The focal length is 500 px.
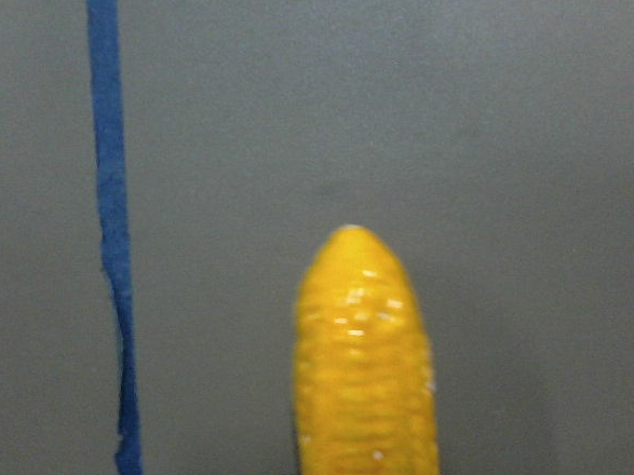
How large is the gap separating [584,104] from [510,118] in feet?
0.078

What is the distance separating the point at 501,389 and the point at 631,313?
0.161ft

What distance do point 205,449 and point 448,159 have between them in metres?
0.128

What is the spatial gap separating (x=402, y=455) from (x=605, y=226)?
0.337ft

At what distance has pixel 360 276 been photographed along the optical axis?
4.86 inches

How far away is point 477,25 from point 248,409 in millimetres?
146

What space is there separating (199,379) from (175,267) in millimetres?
39

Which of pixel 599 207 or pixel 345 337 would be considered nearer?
pixel 345 337

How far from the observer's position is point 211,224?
165mm

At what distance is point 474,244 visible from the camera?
162 mm

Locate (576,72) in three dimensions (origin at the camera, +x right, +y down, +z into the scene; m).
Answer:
(0.082, -0.052, 0.157)

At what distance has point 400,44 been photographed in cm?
15.8

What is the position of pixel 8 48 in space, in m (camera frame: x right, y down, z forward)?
(-0.100, -0.062, 0.163)

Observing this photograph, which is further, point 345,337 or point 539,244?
point 539,244

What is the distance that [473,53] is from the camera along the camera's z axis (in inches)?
6.20

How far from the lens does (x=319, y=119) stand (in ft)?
0.528

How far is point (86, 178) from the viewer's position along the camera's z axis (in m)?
0.165

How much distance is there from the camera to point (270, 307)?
0.167m

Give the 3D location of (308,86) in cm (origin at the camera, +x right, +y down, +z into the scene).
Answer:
(-0.3, -4.8, 16.0)

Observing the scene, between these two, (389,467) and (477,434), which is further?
(477,434)

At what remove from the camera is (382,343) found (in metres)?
0.117
